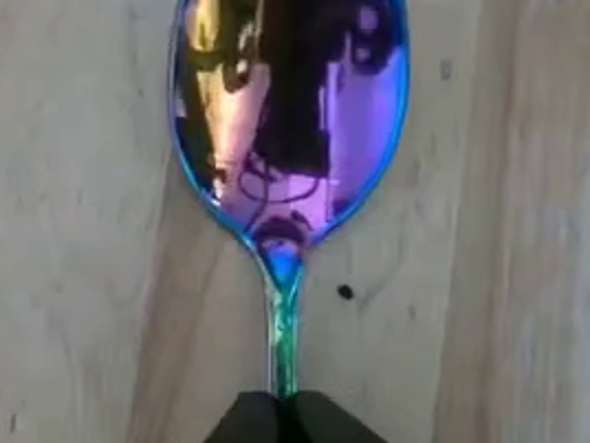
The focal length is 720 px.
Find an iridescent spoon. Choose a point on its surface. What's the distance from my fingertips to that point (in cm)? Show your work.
Where the fingertips would meet: pixel (274, 417), depth ≈ 11.0 cm
Iridescent spoon: pixel (287, 78), depth ≈ 9.6 cm
Forward = object depth - fingertip depth = 9.6 - 11.0 = -1.4 cm
Right of the fingertips ≈ 0.0 cm
Down from the fingertips ≈ -4.8 cm
Distance = sqrt(forward^2 + right^2 + down^2) = sqrt((-1.4)^2 + 0.0^2 + (-4.8)^2) = 5.0 cm
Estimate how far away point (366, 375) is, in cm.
9.9
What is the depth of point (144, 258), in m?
0.097
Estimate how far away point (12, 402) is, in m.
0.097
